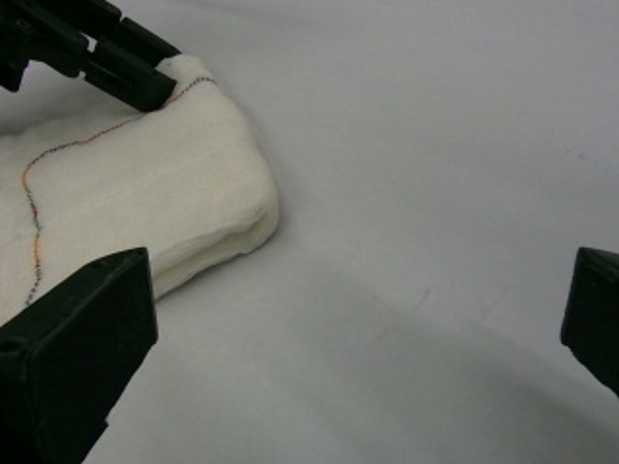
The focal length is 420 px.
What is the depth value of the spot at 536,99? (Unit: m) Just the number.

0.175

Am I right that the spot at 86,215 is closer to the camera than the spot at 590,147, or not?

nope

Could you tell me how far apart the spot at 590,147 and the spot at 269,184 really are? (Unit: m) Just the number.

0.122

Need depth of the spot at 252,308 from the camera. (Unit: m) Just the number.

0.153

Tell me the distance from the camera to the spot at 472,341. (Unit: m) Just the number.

0.126

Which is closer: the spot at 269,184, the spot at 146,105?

spot at 269,184

